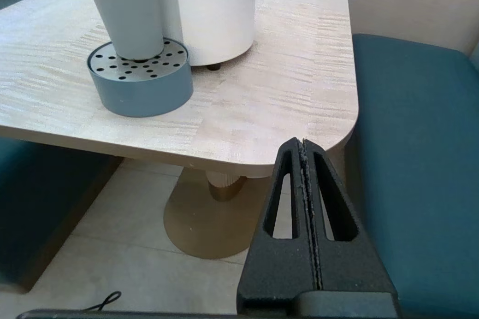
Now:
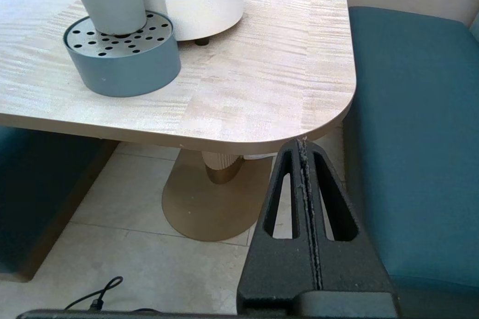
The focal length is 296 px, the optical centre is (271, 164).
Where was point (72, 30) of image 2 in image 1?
[95, 54]
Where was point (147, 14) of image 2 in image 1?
[164, 41]
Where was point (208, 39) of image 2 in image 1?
[219, 65]
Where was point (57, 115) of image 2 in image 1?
[76, 132]
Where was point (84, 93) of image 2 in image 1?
[101, 113]
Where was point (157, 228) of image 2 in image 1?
[158, 243]
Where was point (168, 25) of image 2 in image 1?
[184, 52]
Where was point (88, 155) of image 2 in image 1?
[94, 168]
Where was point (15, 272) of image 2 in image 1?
[14, 283]
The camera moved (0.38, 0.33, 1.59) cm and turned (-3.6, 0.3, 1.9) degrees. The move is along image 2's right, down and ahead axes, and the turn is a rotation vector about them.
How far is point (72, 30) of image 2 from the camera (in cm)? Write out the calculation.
Match in image 1: (95, 54)
Lens distortion: small
With the camera's turn undone = (95, 54) rotated by (3.6, -0.3, -1.9) degrees = (84, 38)
Disparity in x = 84 − 72 = 12 px
Pixels from centre = 84 − 271 = -187 px
Depth = (focal length × move right − pixels from centre × move ahead) / disparity = (296 × 0.38 − (-187) × 1.59) / 12 = (112.48 − (-297.33)) / 12 = 409.81 / 12 = 34.2 cm
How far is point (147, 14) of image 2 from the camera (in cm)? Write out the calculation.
Match in image 1: (164, 41)
Lens distortion: small
With the camera's turn undone = (164, 41) rotated by (3.6, -0.3, -1.9) degrees = (155, 22)
Disparity in x = 155 − 147 = 8 px, too small to triangulate
Depth ≈ 36.6 cm
